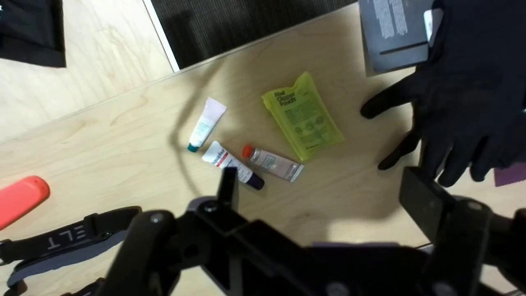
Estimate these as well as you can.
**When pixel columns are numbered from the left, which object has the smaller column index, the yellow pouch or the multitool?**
the multitool

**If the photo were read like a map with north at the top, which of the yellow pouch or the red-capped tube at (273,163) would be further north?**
the yellow pouch

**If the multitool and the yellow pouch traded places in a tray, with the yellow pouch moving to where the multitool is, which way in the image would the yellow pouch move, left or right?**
left

